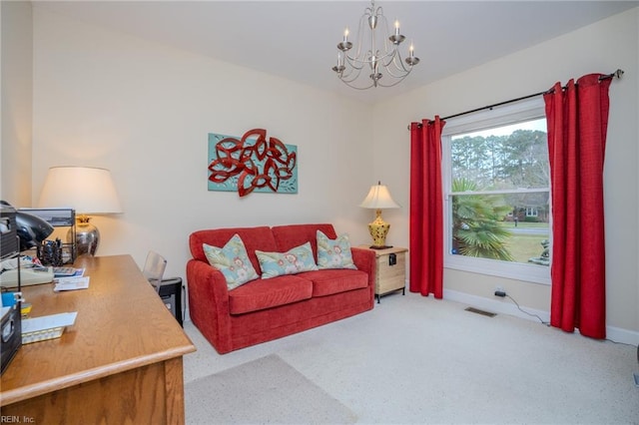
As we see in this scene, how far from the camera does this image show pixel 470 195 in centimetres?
352

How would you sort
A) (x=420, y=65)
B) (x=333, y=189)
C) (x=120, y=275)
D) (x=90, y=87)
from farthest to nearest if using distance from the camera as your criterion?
(x=333, y=189)
(x=420, y=65)
(x=90, y=87)
(x=120, y=275)

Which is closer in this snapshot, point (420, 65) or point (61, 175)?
point (61, 175)

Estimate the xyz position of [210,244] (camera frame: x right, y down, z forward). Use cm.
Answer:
(-98, 29, 279)

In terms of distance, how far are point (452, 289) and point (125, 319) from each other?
3.46 meters

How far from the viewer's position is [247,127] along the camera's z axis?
3328 mm

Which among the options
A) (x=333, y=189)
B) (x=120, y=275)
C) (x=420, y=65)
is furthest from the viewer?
(x=333, y=189)

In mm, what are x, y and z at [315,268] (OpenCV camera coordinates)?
(-45, 565, 3098)

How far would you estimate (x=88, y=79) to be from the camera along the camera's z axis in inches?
98.7

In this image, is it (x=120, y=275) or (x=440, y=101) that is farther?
(x=440, y=101)

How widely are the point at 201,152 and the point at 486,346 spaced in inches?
119

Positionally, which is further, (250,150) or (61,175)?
(250,150)

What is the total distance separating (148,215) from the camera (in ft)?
9.09

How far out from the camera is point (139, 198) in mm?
2727

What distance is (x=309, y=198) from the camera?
3.81 m

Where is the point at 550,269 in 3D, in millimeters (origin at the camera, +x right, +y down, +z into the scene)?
(2143, 532, 2867)

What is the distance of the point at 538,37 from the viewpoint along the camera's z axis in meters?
2.78

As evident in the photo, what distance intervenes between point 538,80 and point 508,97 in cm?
27

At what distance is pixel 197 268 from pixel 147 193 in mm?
862

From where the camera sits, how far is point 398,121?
13.6 feet

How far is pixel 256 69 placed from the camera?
11.0 ft

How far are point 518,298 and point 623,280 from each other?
2.67ft

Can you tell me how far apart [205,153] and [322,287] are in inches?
68.6
